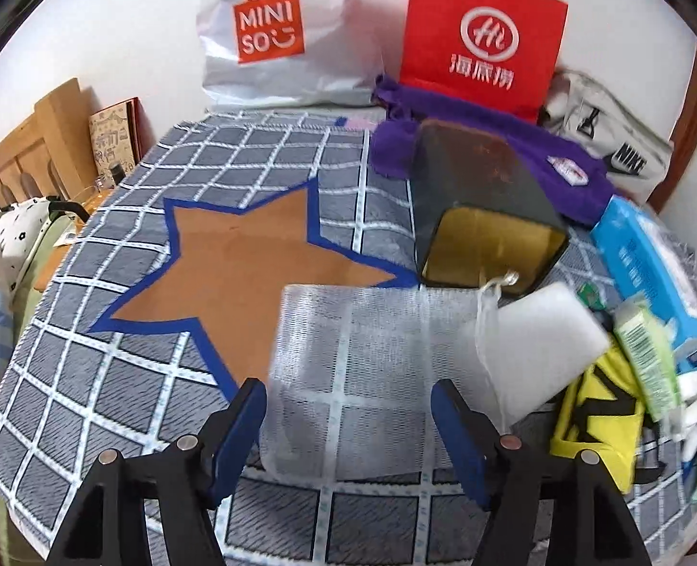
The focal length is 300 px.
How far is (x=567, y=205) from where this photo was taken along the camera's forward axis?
0.217 metres

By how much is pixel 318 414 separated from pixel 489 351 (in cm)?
7.9

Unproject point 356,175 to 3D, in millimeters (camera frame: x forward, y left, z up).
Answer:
(234, -6, 89)

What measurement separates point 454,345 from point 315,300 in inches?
3.07

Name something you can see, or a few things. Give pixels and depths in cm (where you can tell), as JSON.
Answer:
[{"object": "white mesh drawstring pouch", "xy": [354, 358]}, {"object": "white sponge", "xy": [546, 339], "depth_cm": 11.2}]

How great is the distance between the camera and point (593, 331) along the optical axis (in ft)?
0.363

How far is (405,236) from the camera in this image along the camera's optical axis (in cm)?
19.2

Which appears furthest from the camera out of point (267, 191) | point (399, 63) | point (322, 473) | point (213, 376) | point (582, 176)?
point (399, 63)

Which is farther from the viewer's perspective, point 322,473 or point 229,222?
point 229,222

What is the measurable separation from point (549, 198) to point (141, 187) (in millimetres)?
375

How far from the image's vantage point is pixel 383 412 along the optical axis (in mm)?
122

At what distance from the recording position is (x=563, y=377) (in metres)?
0.101

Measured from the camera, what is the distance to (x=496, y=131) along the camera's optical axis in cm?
35.0

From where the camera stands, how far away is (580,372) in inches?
4.02

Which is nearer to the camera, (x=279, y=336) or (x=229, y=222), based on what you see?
(x=279, y=336)

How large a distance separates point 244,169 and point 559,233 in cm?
24.3

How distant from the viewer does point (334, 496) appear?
9.8cm

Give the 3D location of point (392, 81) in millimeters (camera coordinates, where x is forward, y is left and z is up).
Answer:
(315, -56, 262)
